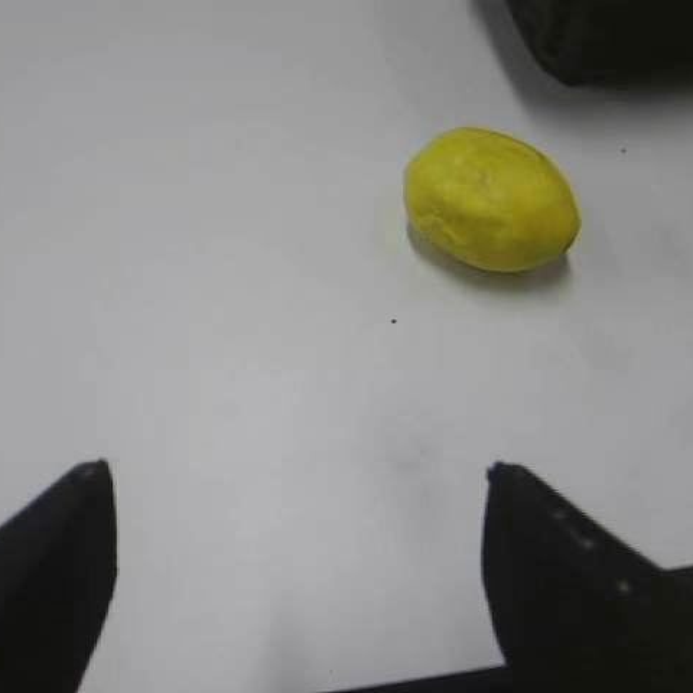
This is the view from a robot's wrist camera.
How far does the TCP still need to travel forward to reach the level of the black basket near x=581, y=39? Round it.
29 centimeters
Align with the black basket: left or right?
right
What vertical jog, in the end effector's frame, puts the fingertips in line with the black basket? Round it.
up by 8 centimeters
